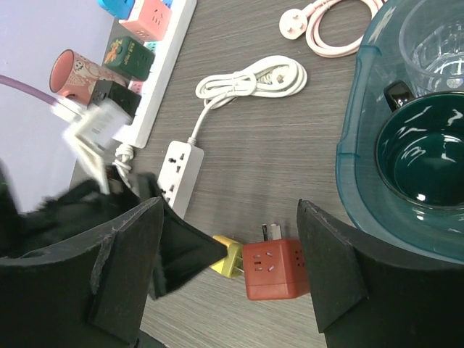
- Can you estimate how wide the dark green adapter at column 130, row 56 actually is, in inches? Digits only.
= 3.1
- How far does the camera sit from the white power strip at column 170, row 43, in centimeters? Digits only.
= 50.7
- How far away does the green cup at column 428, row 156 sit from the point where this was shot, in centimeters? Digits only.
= 26.9
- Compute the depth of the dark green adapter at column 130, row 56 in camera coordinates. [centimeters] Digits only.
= 48.2
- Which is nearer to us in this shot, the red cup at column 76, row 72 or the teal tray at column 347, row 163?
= teal tray
